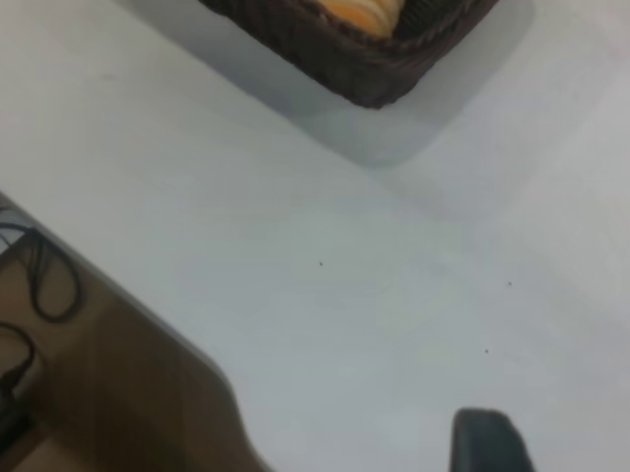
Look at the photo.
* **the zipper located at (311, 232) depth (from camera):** Not in frame
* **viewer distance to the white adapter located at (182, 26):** White adapter not found
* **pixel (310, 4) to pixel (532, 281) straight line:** 0.199 m
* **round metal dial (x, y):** Not in the image
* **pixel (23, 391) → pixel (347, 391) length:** 0.947 m
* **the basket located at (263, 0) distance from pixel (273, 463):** 0.248 m
